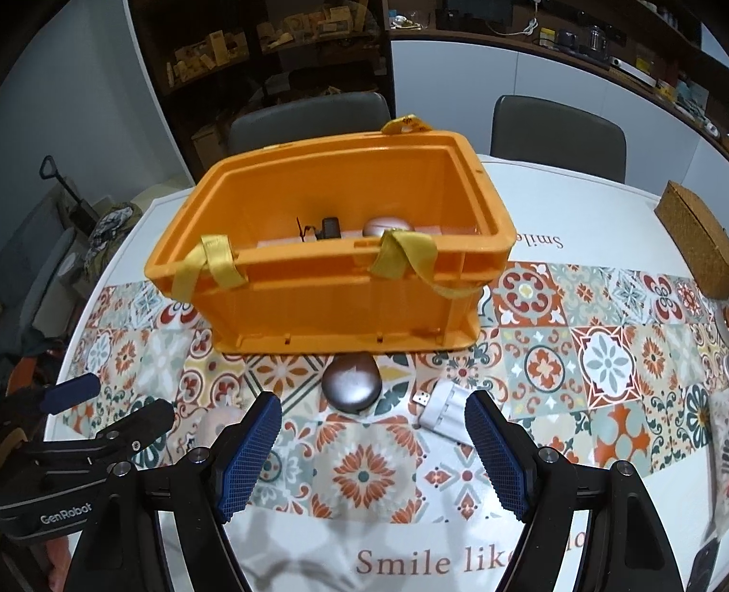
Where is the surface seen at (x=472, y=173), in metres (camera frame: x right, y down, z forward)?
(0.091, -0.106, 0.225)

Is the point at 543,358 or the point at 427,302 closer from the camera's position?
the point at 427,302

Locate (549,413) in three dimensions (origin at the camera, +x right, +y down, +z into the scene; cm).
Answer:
(18.2, 11.2, 23.0)

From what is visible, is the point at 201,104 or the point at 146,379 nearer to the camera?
the point at 146,379

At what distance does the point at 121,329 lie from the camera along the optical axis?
362mm

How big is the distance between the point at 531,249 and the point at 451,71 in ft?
2.260

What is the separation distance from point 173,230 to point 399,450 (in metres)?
0.292

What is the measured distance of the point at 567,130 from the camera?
1.500 feet

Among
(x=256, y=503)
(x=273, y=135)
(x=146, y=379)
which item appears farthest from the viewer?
(x=273, y=135)

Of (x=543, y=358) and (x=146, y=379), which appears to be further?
(x=146, y=379)

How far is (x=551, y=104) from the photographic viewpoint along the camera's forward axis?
1.446 ft

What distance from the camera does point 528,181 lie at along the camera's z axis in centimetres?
46.2

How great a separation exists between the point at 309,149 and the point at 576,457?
0.425m

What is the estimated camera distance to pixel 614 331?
0.268 m

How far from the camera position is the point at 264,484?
0.731 ft

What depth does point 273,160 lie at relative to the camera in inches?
12.07

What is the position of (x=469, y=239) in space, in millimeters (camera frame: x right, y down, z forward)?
(65, -36, 174)

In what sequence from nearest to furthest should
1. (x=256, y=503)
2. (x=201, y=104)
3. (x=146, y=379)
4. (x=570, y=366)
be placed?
(x=256, y=503) → (x=570, y=366) → (x=146, y=379) → (x=201, y=104)

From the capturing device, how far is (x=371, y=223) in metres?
0.355

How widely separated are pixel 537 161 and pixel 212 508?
706 mm

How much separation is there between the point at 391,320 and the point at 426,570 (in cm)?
23.2

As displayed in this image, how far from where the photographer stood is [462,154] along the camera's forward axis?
25.2 cm

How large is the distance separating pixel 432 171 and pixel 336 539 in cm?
38.5
